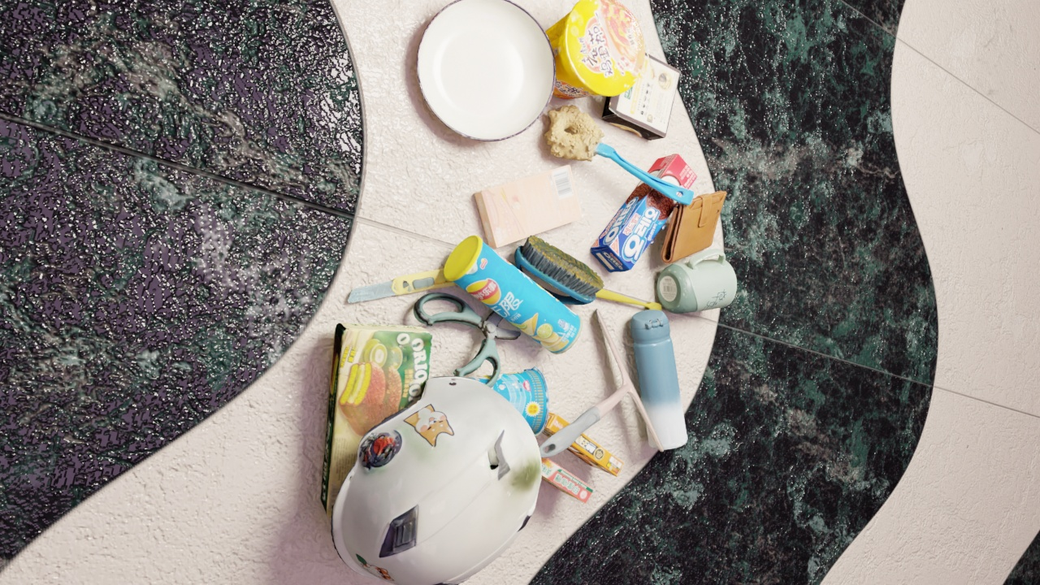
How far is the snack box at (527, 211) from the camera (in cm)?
108.6
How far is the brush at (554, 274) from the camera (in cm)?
108.9
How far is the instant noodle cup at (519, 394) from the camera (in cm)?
104.2
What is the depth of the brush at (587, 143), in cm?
111.1
